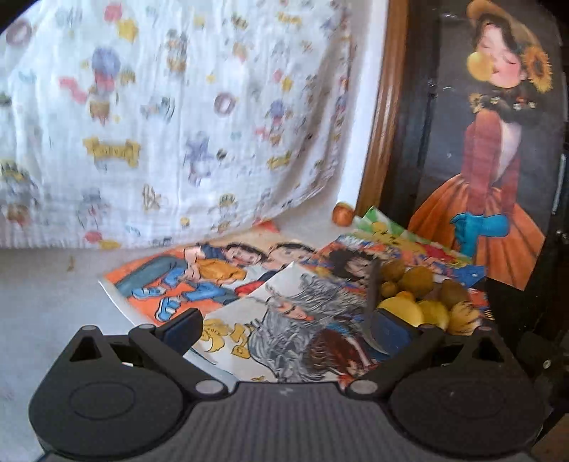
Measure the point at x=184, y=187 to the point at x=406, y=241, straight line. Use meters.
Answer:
about 0.616 m
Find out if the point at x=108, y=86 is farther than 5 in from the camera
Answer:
yes
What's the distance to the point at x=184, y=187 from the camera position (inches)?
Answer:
about 12.7 in
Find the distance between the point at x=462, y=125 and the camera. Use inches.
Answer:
about 29.3 in
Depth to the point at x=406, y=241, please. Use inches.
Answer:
about 27.7 in
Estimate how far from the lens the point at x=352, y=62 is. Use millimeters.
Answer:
about 635 mm
